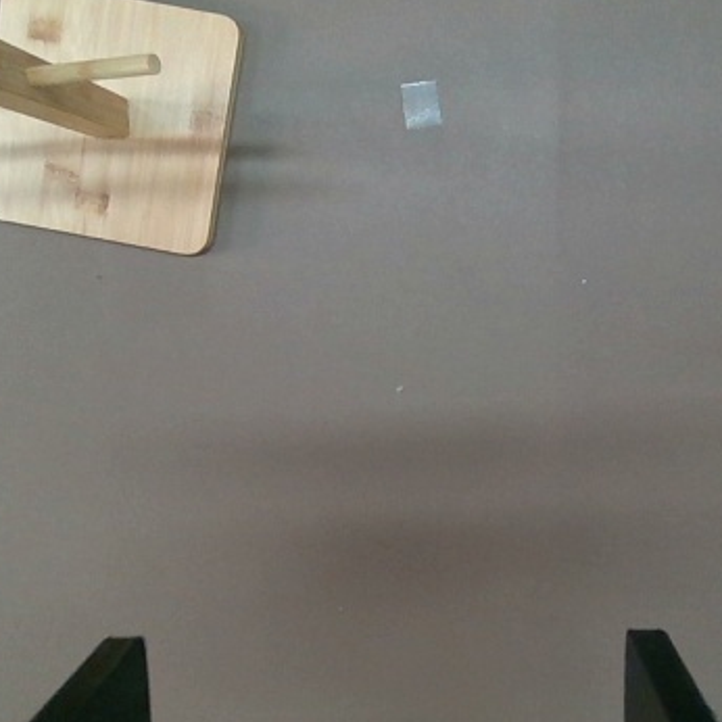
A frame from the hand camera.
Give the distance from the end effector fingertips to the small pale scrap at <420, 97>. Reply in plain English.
Around 43.9 cm, I'd say.

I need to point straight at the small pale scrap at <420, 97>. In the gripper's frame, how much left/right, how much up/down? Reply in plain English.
Go 0.5 cm left and 19.5 cm up.

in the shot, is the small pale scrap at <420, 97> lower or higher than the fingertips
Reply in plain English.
The small pale scrap at <420, 97> is higher in the shot.

